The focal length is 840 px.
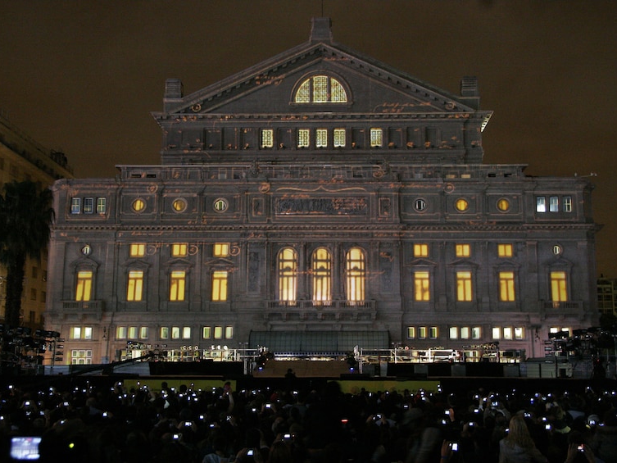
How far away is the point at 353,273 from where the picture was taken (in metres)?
75.6

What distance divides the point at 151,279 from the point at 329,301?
645 inches

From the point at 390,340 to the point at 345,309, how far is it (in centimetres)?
478

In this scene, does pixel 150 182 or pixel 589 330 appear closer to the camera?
pixel 589 330

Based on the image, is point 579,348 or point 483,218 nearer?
point 579,348

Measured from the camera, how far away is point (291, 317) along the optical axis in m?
74.0

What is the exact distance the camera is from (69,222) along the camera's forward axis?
77525 millimetres

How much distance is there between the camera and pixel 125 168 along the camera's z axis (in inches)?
3116

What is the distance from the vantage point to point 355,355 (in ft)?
214

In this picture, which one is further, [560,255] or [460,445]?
[560,255]

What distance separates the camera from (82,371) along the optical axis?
4236 cm

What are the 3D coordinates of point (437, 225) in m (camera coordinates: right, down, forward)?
(11.68, -0.52, 76.05)

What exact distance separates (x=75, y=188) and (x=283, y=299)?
22.3m

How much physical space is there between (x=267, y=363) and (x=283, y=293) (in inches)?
543

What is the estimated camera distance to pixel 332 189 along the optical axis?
251ft

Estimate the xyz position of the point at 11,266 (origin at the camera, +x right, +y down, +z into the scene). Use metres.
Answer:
(-25.25, 3.00, 71.75)

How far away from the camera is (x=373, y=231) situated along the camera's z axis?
75434 mm

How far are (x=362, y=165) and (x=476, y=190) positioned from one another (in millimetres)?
10779

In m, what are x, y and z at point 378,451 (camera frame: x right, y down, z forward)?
(1.39, 4.35, 16.53)

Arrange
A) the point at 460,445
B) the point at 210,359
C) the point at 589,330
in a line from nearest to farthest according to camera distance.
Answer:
the point at 460,445 < the point at 589,330 < the point at 210,359

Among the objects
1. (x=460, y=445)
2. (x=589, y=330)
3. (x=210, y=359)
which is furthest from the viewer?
(x=210, y=359)

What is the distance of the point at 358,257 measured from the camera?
76.0 m

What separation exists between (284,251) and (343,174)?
8.86 m
